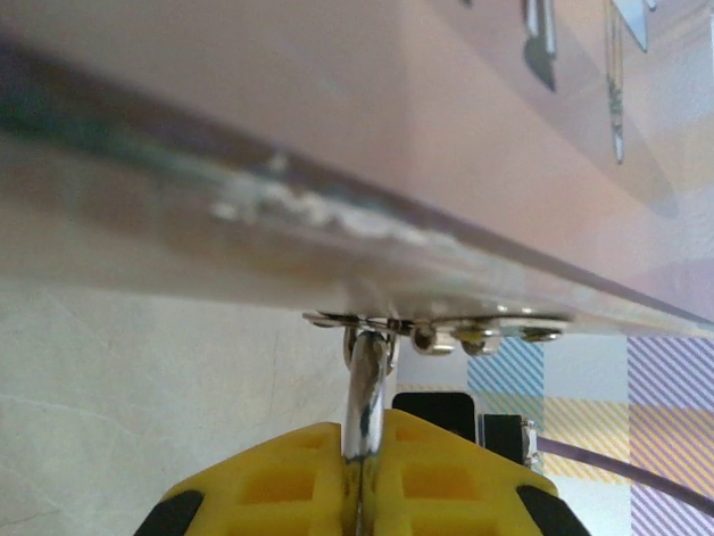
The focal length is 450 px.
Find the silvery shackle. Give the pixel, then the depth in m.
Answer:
[364,392], 0.072 m

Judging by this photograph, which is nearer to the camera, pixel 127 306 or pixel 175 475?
pixel 127 306

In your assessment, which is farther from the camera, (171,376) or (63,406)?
(171,376)

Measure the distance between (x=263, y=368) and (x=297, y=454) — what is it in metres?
0.164

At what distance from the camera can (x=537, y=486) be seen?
2.47 inches

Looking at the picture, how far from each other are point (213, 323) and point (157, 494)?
0.067m

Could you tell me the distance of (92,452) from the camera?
13.5cm

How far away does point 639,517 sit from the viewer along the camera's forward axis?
1.580ft

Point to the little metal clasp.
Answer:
(449,331)

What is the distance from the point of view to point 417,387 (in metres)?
0.570

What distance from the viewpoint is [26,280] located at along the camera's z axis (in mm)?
115

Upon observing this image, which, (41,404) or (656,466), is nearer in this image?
(41,404)

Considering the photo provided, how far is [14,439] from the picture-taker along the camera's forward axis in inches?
4.43

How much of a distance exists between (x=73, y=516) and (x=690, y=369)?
57.1 cm

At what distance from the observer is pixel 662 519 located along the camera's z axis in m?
0.475

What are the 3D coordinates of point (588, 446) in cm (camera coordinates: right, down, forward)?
(26.2, 20.2, 50.4)

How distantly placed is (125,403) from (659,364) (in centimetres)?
54.2

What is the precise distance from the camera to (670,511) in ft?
1.556

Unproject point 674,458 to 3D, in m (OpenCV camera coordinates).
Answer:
(0.341, 0.204, 0.478)
